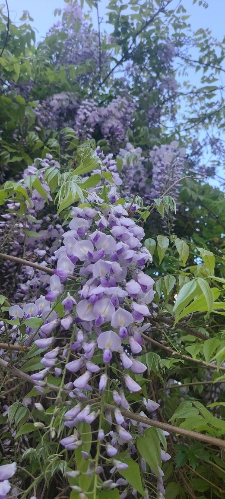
The breadth of the green leaflet at x=150, y=449 is about 0.023 m.
From where the picture was taken, the green leaflet at x=150, y=449 is about 0.466 m away.
